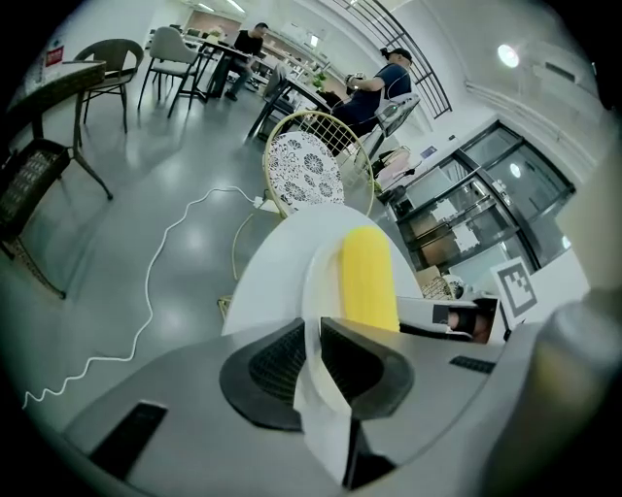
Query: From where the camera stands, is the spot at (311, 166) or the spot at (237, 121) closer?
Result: The spot at (311, 166).
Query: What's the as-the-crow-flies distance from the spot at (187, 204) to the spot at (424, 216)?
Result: About 4435 millimetres.
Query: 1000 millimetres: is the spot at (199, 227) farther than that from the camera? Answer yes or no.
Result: No.
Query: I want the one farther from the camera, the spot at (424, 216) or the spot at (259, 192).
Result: The spot at (424, 216).
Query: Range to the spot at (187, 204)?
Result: About 656 millimetres.
